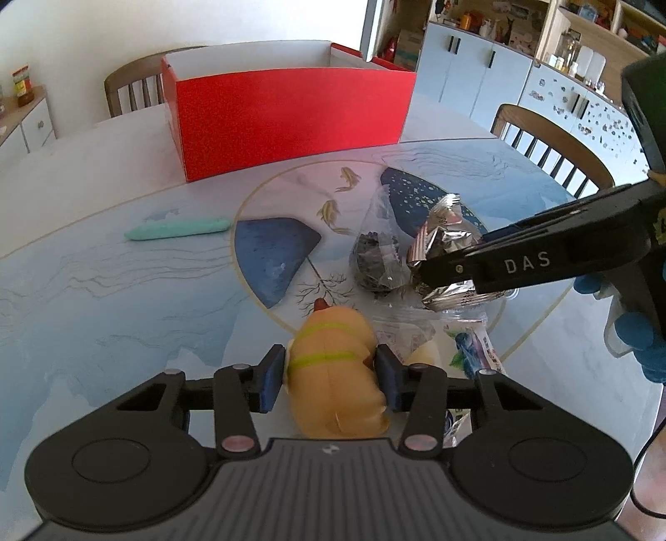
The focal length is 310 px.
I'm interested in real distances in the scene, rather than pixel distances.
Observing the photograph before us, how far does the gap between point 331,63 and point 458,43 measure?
213.4cm

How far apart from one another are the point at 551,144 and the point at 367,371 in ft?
3.297

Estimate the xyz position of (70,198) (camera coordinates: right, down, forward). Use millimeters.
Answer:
(-293, -89, 251)

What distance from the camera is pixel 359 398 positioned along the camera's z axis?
0.115 metres

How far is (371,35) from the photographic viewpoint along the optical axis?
2.320 m

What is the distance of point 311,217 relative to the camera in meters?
0.267

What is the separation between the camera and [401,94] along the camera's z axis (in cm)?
32.4

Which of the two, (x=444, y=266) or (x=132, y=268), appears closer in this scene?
(x=444, y=266)

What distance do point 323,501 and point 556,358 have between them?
0.244 m

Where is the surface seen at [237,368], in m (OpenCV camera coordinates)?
(-0.033, 0.032, 0.104)

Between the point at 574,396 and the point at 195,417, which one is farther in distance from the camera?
the point at 574,396

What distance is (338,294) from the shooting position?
216 mm

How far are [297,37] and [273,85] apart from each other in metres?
1.048

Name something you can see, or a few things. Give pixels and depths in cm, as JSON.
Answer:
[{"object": "mint-green case", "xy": [179, 229], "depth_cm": 23.5}, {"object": "yellow rubber chick toy", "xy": [337, 374], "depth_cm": 12.1}, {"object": "open red box", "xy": [287, 108], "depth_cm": 27.3}]

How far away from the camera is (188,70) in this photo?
1.110ft

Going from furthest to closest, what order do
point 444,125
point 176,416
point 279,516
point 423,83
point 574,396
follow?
point 423,83, point 444,125, point 574,396, point 176,416, point 279,516

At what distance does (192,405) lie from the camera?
90 millimetres

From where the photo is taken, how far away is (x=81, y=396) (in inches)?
5.38
